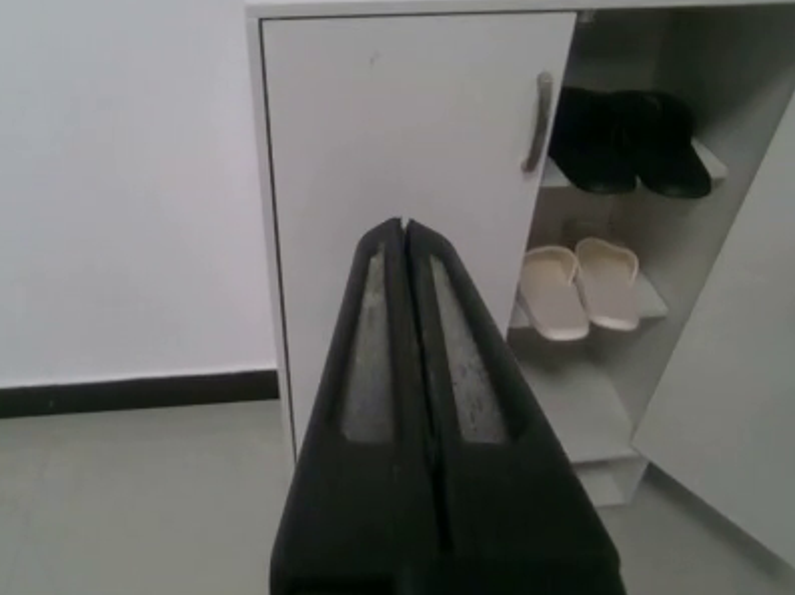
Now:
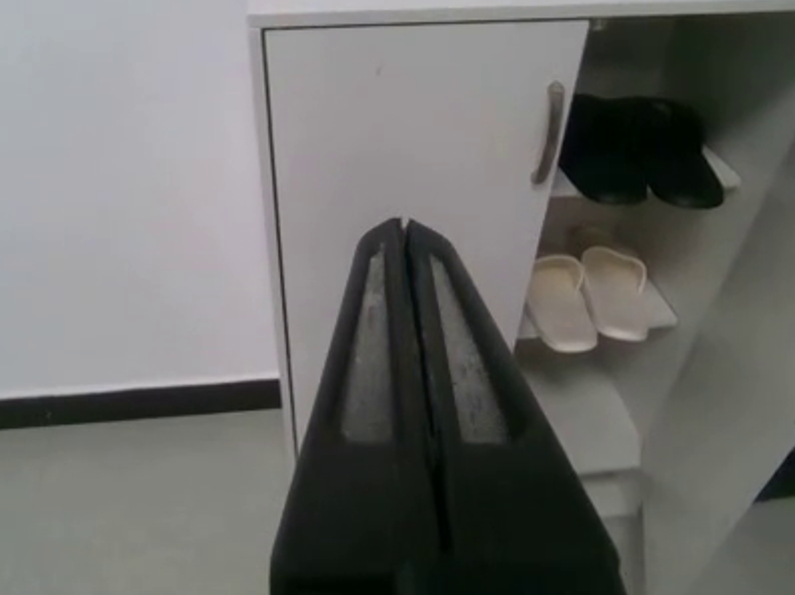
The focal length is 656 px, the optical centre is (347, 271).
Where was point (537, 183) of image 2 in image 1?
[527, 172]
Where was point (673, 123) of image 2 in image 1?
[663, 115]
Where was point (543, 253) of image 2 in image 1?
[536, 244]
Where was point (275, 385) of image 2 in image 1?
[273, 376]
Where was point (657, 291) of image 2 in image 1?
[649, 282]
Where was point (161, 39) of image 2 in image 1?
[162, 32]
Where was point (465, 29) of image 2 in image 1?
[455, 20]
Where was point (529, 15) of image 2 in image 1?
[517, 7]
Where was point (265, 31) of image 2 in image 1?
[262, 21]
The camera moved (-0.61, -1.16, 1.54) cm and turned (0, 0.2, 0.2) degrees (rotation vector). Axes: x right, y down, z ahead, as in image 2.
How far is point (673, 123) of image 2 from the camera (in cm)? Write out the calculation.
In image 1: (663, 115)
Lens distortion: small
With the camera's turn undone = (663, 115) rotated by (0, -0.2, -0.2) degrees = (660, 114)
Shift in x = 660 - 673 = -13 px
Pixels from centre = 660 - 347 = 313 px
Depth = (focal length * move right - pixels from centre * move ahead) / shift = (656 * (-0.61) - 313 * 1.54) / (-13) = (-400.16 - 482.02) / (-13) = -882.18 / (-13) = 67.9 cm
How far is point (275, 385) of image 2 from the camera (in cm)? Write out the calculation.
In image 1: (273, 376)
Lens distortion: small
With the camera's turn undone = (273, 376) rotated by (0, -0.2, -0.2) degrees = (271, 376)
Shift in y = 376 - 385 = -9 px, too small to triangulate
Estimated depth ~ 103.0 cm
